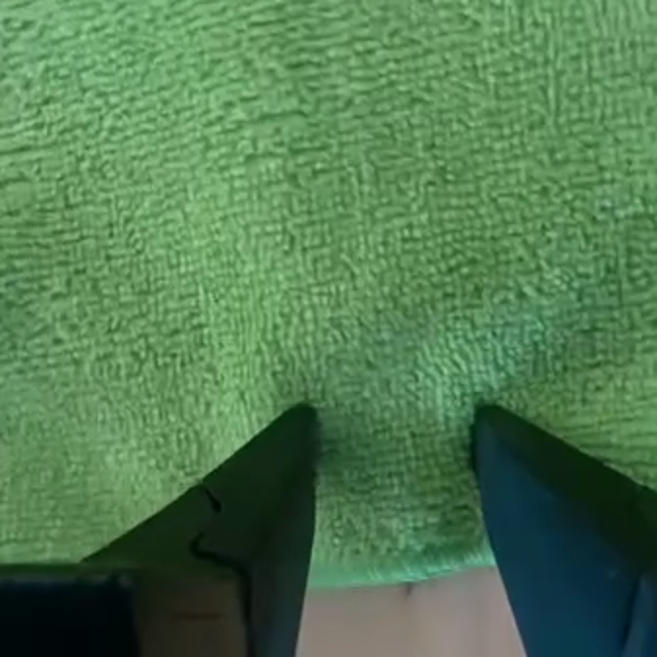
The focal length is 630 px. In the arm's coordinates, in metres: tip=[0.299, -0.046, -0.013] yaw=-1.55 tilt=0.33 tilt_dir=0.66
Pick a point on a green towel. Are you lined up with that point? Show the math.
Green towel: at (392, 195)
Spot straight below the gripper: (406, 437)
Gap right in the image ≈ -0.002 m
Gap up in the image ≈ 0.040 m
Image right, in the arm's axes = (cos(yaw), sin(yaw)) = (cos(-1.55), sin(-1.55)) = (0.021, -1.000)
Image up, in the arm's axes = (-sin(yaw), cos(yaw)) = (1.000, 0.021)
Move = gap right × image right + gap up × image up = -0.002 × (0.021, -1.000) + 0.040 × (1.000, 0.021) = (0.040, 0.003) m
Goal = tip + move = (0.299, -0.046) + (0.040, 0.003) = (0.339, -0.043) m
Distance to move = √(0.040² + 0.003²) = 0.040 m
Lined up (within 0.02 m)? 0.040 ≥ 0.02, so no
